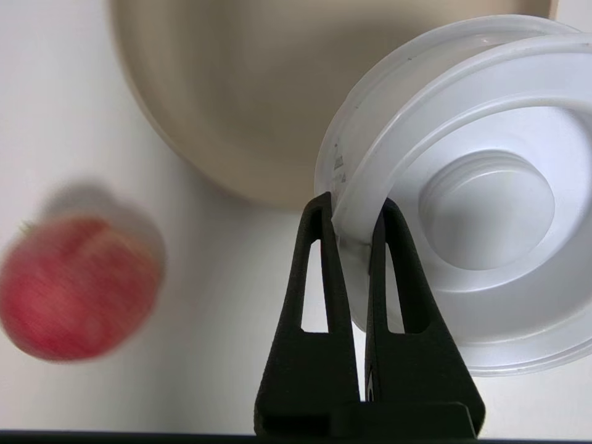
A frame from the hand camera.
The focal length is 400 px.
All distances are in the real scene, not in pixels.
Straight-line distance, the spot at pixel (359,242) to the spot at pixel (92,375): 21.2 centimetres.
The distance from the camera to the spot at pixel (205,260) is 24.3 centimetres.
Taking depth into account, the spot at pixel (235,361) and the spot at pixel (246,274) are 5.5 centimetres apart.
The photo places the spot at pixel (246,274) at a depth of 24.2 centimetres.
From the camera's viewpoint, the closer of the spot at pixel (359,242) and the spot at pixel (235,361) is the spot at pixel (359,242).
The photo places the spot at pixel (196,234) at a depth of 24.2 centimetres.
